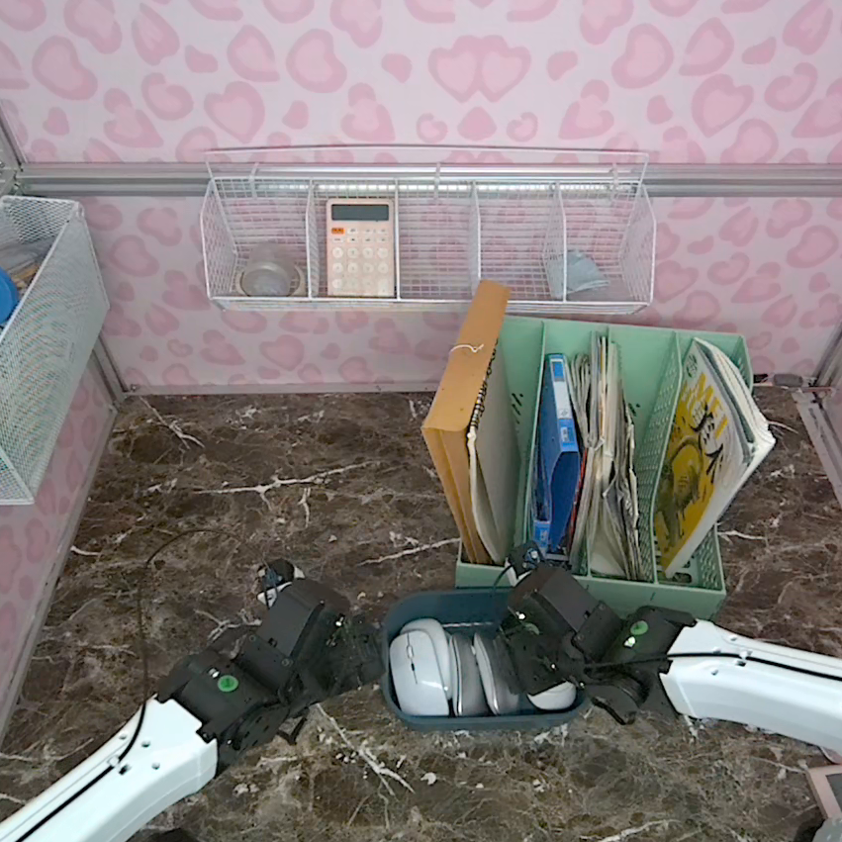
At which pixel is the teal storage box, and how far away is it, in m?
(451, 605), 0.951 m
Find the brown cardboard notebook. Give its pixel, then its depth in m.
(446, 428), 0.734 m
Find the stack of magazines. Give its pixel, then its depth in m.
(608, 423), 0.894 m
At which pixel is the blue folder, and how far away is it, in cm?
(556, 519), 97.4 cm
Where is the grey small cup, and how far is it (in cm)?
(575, 271), 102.8 cm
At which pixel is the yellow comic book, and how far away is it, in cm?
(725, 429), 84.4 cm
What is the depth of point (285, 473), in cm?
112.6
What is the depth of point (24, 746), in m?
0.866
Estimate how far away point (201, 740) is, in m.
0.530
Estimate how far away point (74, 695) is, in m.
0.907
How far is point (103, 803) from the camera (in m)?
0.482
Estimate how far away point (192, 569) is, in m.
1.020
